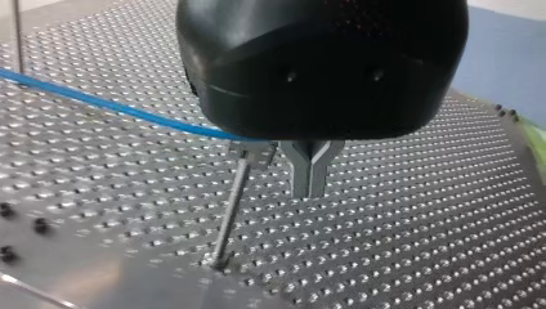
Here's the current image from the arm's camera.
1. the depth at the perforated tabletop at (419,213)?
0.437 meters
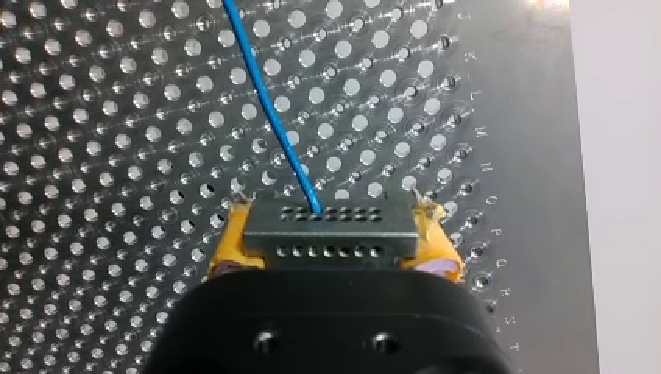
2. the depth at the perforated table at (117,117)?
0.277 meters
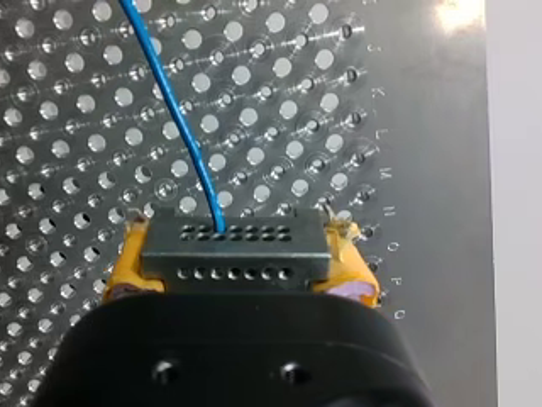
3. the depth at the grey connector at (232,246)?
0.117 meters
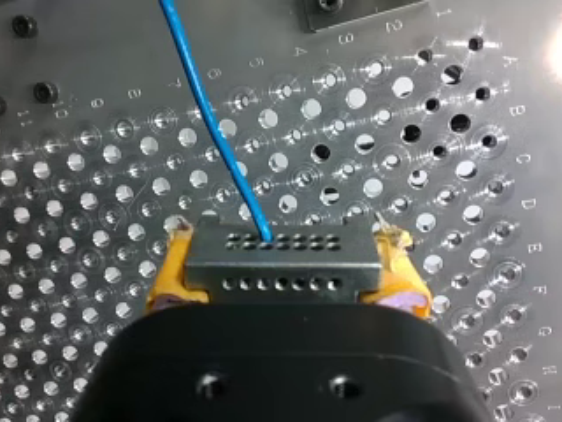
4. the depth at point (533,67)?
0.234 meters
